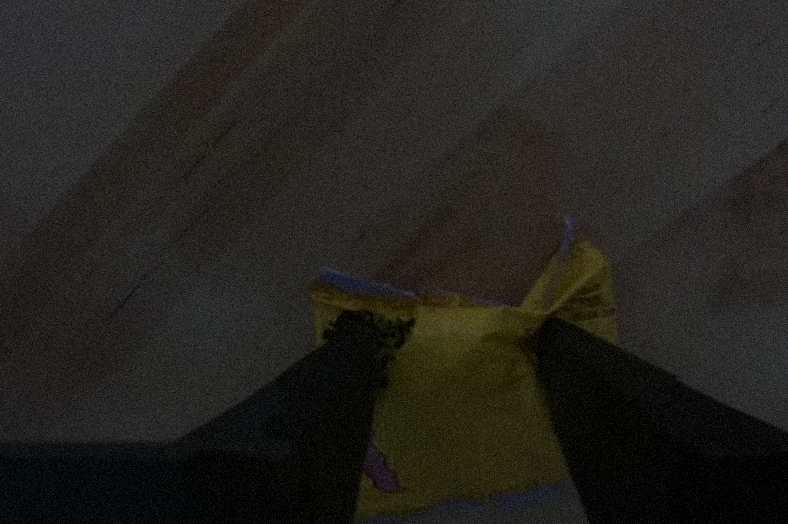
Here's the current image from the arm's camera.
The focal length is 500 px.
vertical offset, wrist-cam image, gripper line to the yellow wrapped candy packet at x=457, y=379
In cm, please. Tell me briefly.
Just 0.4cm down.

